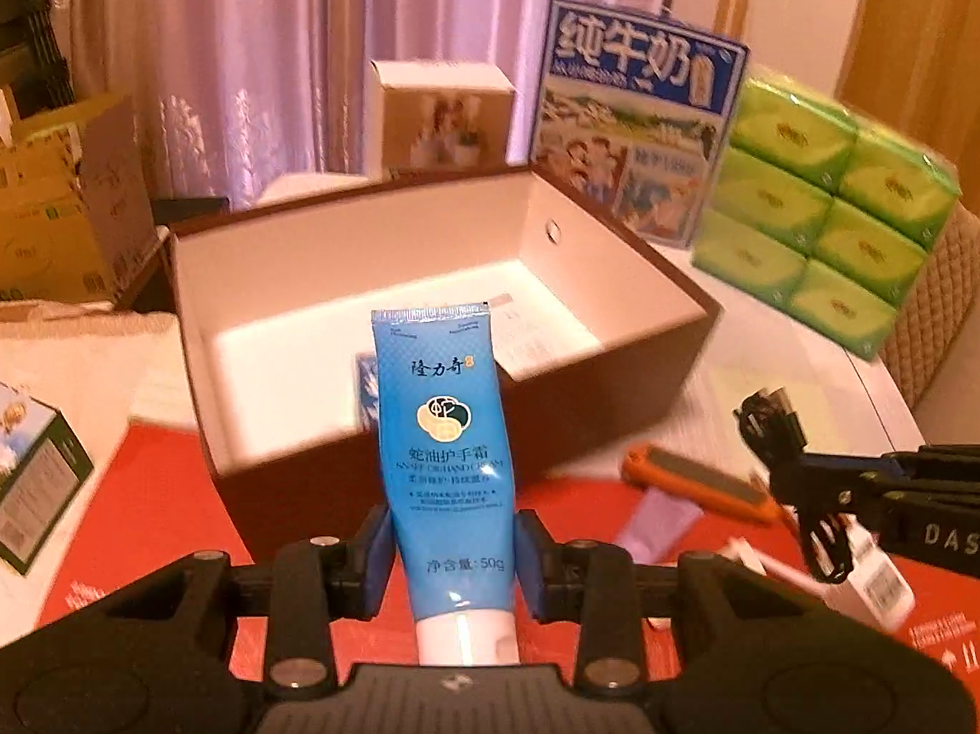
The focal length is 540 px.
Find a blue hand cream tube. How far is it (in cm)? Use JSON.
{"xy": [445, 437], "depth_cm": 16.1}
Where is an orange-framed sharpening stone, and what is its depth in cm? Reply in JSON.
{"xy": [699, 480], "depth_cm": 36.1}
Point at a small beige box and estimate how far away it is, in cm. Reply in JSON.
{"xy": [441, 115], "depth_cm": 46.8}
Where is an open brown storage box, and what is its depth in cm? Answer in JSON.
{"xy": [613, 394], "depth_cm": 34.1}
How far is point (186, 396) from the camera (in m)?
0.401
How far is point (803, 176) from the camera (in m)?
0.445
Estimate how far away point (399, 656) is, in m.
0.281
